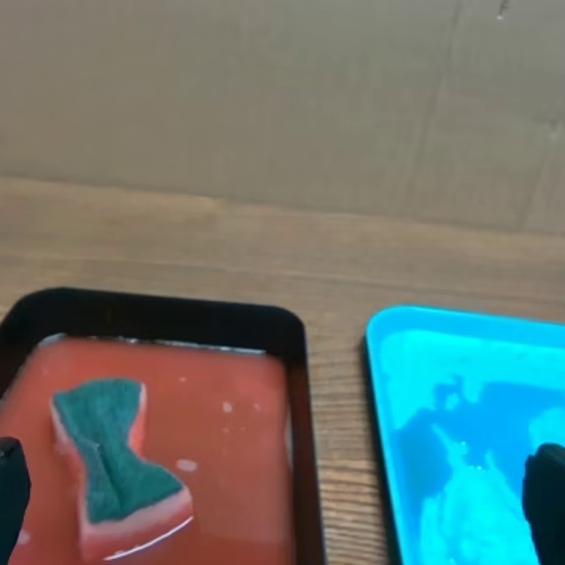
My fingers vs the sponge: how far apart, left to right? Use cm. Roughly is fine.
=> left: 6
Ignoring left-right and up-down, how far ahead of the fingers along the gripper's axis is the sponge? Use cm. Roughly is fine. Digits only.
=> 9
